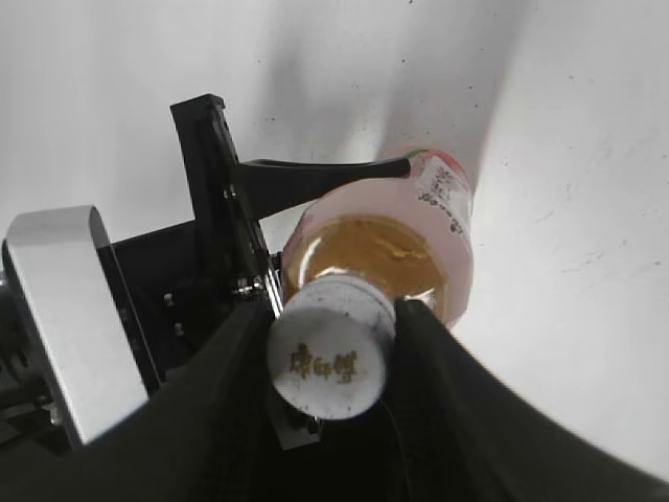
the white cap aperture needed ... 1 inch
